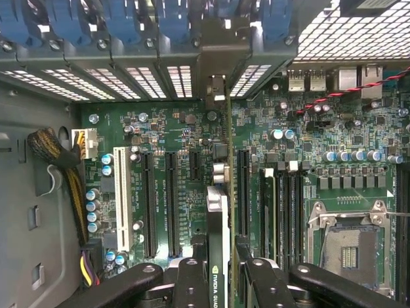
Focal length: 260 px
Which is closer: the spot at pixel (x=144, y=68), the green motherboard located at (x=312, y=126)?

The spot at pixel (x=144, y=68)

Could you estimate how far the empty silver processor socket located at (x=351, y=243) is from the camera (mm)?

227mm

Tell me: the spot at pixel (x=129, y=25) or the spot at pixel (x=267, y=143), which is nearer the camera?

The spot at pixel (x=129, y=25)

